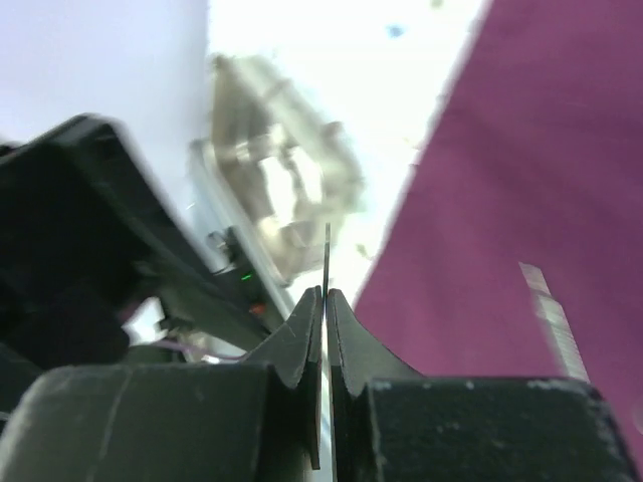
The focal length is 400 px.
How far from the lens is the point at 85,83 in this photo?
0.544m

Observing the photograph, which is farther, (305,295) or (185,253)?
(185,253)

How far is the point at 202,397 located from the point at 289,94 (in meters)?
0.405

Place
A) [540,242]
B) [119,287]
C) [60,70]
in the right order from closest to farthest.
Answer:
[119,287] → [540,242] → [60,70]

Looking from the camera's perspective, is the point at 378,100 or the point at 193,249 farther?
the point at 378,100

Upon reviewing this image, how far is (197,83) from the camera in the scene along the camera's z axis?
63.1cm

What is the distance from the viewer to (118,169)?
5.83 inches

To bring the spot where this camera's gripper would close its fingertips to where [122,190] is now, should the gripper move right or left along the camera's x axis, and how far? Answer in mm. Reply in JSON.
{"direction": "left", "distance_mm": 78}

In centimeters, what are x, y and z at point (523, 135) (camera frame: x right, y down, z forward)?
(10.3, -5.9, 20.7)

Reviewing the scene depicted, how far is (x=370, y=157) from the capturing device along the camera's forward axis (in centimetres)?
32.0

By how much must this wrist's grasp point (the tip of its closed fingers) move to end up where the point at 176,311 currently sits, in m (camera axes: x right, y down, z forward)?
(-0.071, 0.013, 0.036)

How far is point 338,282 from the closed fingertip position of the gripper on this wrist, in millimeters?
261

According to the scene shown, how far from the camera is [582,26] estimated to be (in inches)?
6.84

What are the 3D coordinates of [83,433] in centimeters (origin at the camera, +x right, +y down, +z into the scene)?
(-1.9, 1.4, 3.0)

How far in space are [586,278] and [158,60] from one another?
606 mm

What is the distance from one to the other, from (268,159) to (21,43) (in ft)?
1.103

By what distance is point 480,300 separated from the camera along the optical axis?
10.15 inches

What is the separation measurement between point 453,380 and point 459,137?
23.2 cm

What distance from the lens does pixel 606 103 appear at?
6.83 inches

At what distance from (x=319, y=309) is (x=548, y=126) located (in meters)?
0.159

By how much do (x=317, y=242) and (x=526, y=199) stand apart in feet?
0.759

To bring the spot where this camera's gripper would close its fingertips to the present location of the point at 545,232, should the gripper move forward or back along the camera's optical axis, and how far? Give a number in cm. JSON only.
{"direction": "forward", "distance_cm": 6.2}

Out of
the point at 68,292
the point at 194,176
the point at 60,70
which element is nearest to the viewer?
the point at 68,292

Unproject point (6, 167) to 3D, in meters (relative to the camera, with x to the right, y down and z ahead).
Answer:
(-0.106, -0.026, 0.128)

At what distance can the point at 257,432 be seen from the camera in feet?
0.103

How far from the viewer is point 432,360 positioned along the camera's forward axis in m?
0.311

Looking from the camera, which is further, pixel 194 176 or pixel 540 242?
pixel 194 176
